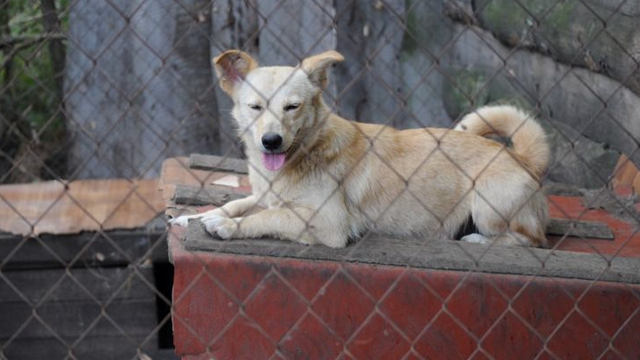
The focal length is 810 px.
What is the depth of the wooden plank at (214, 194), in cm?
385.5
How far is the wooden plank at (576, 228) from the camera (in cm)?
355.9
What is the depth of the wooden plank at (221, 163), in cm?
455.5
